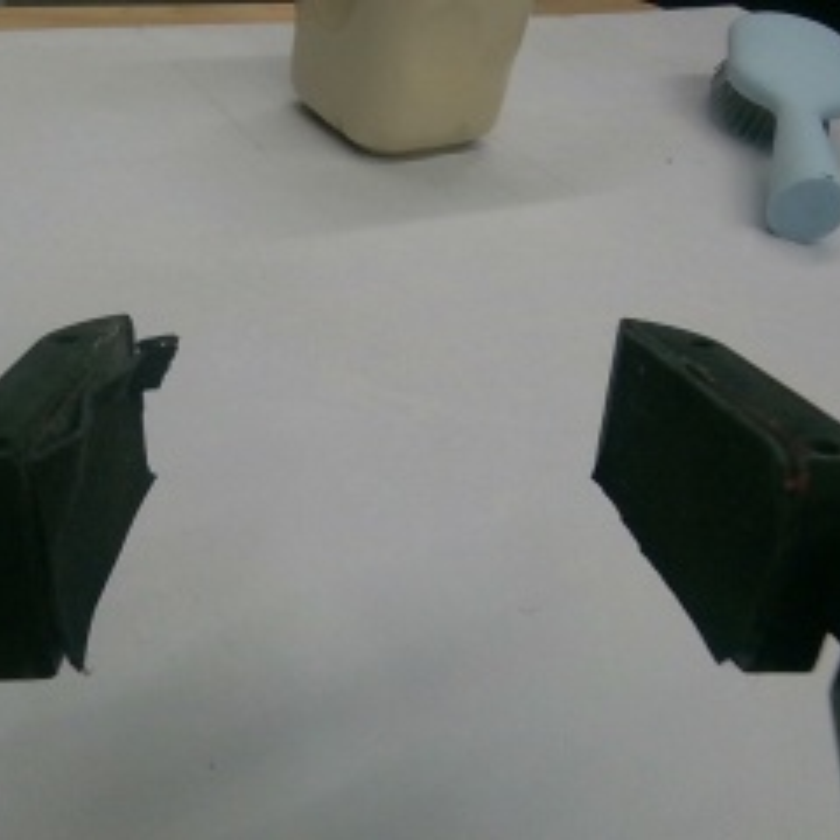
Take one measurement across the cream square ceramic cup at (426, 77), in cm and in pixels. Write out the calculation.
Physical span ≈ 9.4 cm
Endpoints: (295, 77), (509, 77)
Span in the image = 509 − 295 = 214 px
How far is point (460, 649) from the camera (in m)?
0.163
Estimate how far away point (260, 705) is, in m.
0.147
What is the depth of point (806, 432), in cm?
8.0
